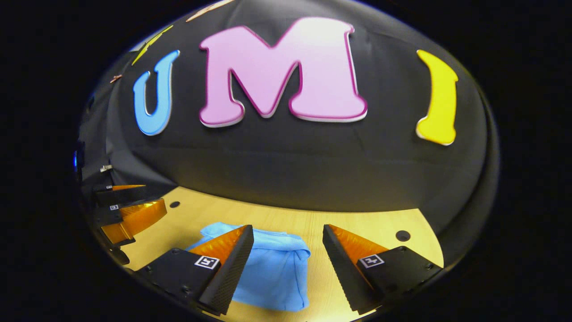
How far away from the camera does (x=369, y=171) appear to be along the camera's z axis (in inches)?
11.72

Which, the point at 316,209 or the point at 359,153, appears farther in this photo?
the point at 316,209

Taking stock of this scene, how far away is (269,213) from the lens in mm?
448

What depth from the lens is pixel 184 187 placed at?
577 mm

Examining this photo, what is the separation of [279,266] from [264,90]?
16.38 inches

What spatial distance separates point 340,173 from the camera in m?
0.32

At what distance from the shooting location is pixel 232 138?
0.30 metres

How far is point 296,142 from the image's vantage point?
0.29 meters

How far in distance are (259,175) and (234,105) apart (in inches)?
8.17

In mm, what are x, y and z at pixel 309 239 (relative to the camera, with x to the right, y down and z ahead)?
(61, 226, 332)

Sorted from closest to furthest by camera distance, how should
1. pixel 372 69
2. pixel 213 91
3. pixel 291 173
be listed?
1. pixel 372 69
2. pixel 213 91
3. pixel 291 173

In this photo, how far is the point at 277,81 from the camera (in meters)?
0.22

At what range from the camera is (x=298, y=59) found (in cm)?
19.7

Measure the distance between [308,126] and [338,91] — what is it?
0.317 feet

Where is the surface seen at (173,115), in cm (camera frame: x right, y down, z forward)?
(-31.3, -15.5, 28.1)

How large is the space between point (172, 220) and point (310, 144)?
0.56 metres

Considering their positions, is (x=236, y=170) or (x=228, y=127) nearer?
(x=228, y=127)

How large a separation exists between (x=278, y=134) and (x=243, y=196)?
0.31 m

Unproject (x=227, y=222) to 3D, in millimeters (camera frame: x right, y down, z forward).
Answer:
(-193, 213, 400)

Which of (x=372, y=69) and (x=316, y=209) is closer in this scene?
(x=372, y=69)

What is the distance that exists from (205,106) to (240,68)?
4.81 inches

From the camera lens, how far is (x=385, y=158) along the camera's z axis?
267 mm

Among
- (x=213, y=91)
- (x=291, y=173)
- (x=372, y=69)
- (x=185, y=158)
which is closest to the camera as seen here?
(x=372, y=69)
